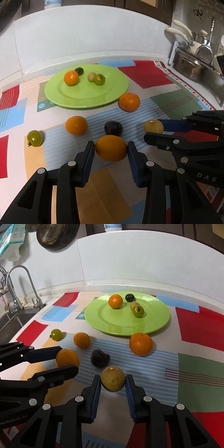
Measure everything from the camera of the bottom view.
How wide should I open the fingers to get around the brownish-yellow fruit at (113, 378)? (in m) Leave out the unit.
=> 0.026
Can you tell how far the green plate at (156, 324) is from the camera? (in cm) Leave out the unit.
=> 22.0
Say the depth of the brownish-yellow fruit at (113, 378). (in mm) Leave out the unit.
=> 109
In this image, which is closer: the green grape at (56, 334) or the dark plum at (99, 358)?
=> dark plum
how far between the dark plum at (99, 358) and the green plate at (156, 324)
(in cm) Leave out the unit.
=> 14.0
